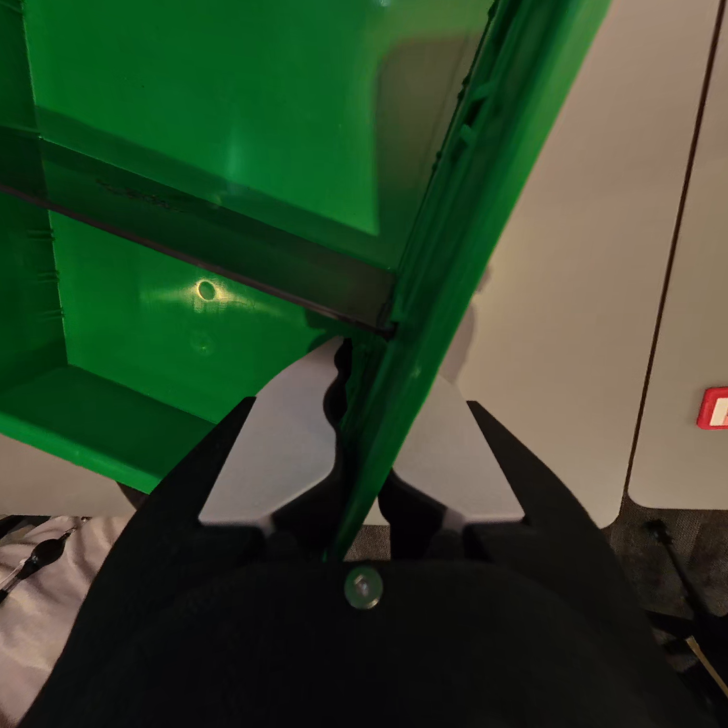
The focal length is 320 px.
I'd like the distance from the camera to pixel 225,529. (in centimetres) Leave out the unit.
6.3
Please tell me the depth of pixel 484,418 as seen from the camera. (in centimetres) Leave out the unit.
8.9
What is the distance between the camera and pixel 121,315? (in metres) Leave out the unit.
0.186
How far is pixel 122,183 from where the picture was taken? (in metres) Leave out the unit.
0.136
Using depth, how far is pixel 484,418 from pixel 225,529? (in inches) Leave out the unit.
2.7
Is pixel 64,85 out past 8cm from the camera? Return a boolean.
true
